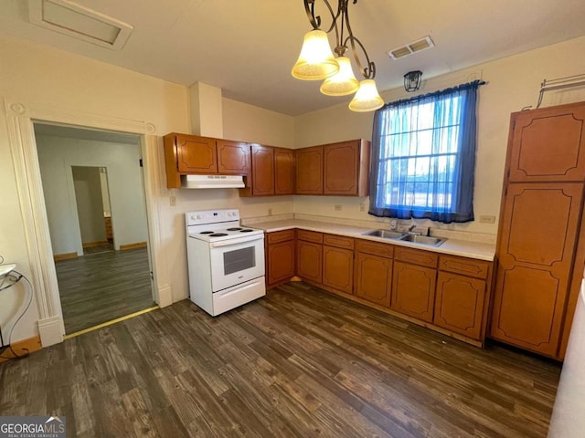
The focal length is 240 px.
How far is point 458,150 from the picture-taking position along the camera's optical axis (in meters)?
2.60

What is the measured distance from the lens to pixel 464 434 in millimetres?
1474

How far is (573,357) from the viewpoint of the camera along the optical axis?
939 millimetres

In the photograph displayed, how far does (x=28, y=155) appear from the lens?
210cm

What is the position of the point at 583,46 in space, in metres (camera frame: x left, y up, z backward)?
(-2.43, 1.45, -2.00)

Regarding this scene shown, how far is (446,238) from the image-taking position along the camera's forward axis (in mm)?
2777

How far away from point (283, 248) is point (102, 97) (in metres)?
2.72

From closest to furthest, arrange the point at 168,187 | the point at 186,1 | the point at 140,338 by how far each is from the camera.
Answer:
the point at 186,1, the point at 140,338, the point at 168,187

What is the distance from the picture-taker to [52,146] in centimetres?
496

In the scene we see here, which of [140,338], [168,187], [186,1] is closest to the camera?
[186,1]

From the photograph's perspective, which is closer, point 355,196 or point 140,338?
point 140,338

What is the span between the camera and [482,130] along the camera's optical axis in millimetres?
2510

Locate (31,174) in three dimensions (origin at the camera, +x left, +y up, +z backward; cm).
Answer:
(231, 39, -212)

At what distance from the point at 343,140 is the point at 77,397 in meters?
3.92

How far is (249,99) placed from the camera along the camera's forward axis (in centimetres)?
347

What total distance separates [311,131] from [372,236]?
2.21 meters

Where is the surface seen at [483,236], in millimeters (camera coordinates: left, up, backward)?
(-2049, -192, -2576)

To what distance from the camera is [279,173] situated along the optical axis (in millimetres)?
3785

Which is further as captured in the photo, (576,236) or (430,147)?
(430,147)

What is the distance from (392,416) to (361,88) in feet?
7.33

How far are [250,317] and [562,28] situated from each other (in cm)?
385

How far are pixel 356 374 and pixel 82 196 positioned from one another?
24.4 ft

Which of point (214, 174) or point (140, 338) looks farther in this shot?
point (214, 174)
